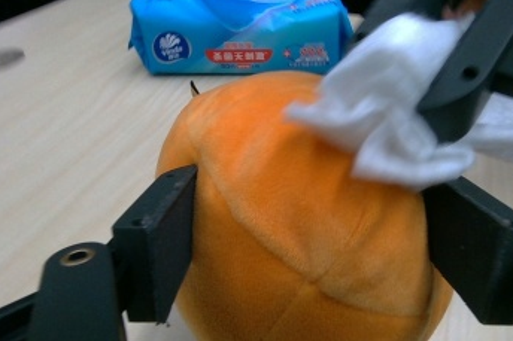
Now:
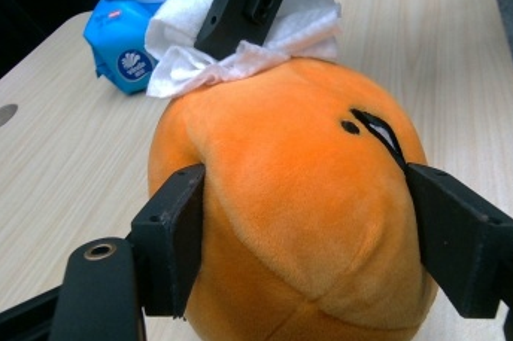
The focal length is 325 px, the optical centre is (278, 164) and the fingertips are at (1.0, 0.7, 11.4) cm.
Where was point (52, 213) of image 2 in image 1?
[47, 171]
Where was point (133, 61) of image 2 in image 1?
[171, 43]
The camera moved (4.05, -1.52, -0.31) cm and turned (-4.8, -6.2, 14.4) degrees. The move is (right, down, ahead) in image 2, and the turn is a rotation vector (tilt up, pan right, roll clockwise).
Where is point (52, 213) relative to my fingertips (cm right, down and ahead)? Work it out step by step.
In image 1: (47, 171)
Lens distortion: small
Without the rotation = (47, 171) rotated by (4.8, 6.2, -14.4) degrees = (102, 194)
Parallax in x = 102 − 52 = 50 px
Pixels from centre = 102 − 278 = -176 px
Depth = (focal length × move right − pixels from centre × move ahead) ÷ parallax = (325 × 4.05 − (-176) × (-0.31)) ÷ 50 = (1316.25 − 54.56) ÷ 50 = 1261.69 ÷ 50 = 25.2 cm
Right of the camera ≈ -17.8 cm
Down from the camera ≈ 3.9 cm
From the fingertips = (right, down, depth) − fingertips = (-17.8, 3.9, 25.2) − (1.0, 0.7, 11.4) = (-18.8, 3.2, 13.8) cm
Between the fingers? no
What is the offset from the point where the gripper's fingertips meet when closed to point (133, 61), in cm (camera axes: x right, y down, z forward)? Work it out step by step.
In image 1: (171, 43)
Lens distortion: small
Without the rotation = (171, 43) rotated by (4.8, 6.2, -14.4) degrees = (176, 42)
Parallax in x = 176 − 133 = 43 px
Pixels from centre = 176 − 278 = -102 px
Depth = (focal length × move right − pixels from centre × move ahead) ÷ parallax = (325 × 4.05 − (-102) × (-0.31)) ÷ 43 = (1316.25 − 31.62) ÷ 43 = 1284.63 ÷ 43 = 29.9 cm
Right of the camera = (x − centre x) × depth ÷ focal length = (133 − 278) × 29.9 ÷ 325 = -13.3 cm
Down from the camera = (y − centre y) × depth ÷ focal length = (61 − 164) × 29.9 ÷ 325 = -9.5 cm
From the fingertips = (right, down, depth) − fingertips = (-13.3, -9.5, 29.9) − (1.0, 0.7, 11.4) = (-14.3, -10.2, 18.5) cm
Between the fingers? no
